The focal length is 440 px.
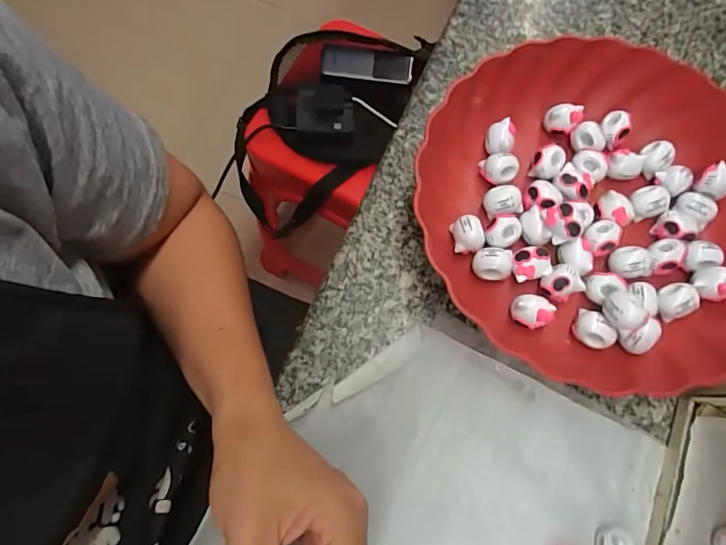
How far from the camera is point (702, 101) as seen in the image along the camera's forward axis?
0.299 m

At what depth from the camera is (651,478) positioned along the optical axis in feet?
0.846

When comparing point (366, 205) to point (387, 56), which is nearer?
point (366, 205)

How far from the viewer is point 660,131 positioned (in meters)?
0.318

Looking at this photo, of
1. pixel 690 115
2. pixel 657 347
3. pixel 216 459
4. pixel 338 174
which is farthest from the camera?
pixel 338 174

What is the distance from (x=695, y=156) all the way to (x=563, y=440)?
0.229 meters

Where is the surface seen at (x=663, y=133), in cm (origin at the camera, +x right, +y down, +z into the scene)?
(22.7, -10.5, 31.8)

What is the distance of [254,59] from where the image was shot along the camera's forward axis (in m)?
1.776

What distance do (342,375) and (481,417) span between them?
3.64 inches

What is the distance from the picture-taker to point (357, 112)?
0.700 m

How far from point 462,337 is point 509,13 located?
293 millimetres

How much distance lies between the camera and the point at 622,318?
25.5cm

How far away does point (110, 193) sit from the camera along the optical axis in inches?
8.95

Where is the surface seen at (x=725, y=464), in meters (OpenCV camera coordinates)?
(0.225, 0.119, 0.259)

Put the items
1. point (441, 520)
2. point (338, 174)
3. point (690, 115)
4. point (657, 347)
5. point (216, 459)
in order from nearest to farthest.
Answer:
point (216, 459) → point (441, 520) → point (657, 347) → point (690, 115) → point (338, 174)

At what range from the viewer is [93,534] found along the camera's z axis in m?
0.243

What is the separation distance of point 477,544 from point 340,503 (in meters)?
0.117

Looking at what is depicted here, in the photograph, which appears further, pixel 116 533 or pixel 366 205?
pixel 366 205

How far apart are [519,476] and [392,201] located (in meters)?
0.200

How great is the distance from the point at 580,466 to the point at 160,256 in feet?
0.974

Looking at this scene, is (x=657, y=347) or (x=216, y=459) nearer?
(x=216, y=459)

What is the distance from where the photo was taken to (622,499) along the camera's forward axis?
0.257 meters

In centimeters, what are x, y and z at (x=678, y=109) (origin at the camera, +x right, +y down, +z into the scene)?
(23.1, -11.9, 30.8)
